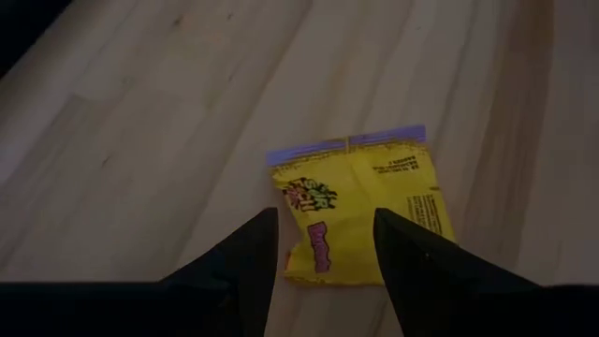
fingertips to the yellow packet (cm) = 2.7
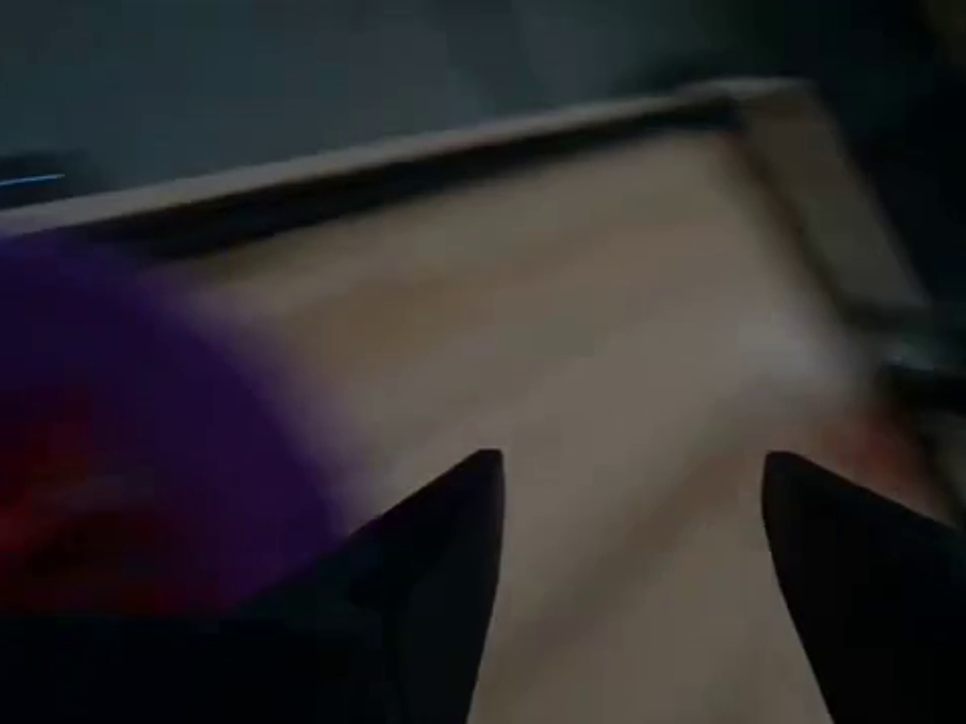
fingertips to the bucket near x=92, y=447 (cm) = 20.1
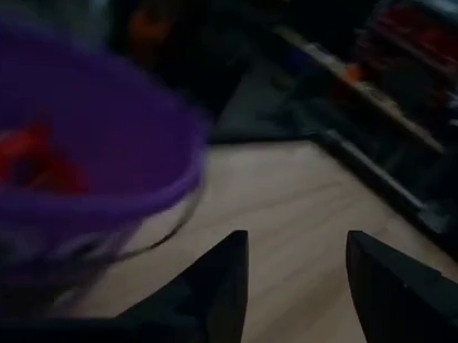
fingertips to the purple bucket near x=122, y=145 (cm) = 18.0
